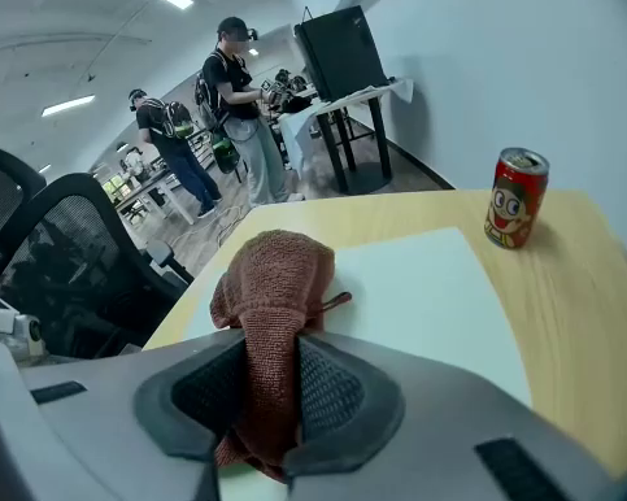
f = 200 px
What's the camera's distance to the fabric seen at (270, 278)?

10 centimetres

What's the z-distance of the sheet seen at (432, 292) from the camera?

12 centimetres

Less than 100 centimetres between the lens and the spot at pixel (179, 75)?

No

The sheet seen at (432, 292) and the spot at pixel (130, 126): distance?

585 centimetres

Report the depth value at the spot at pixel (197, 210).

252 centimetres

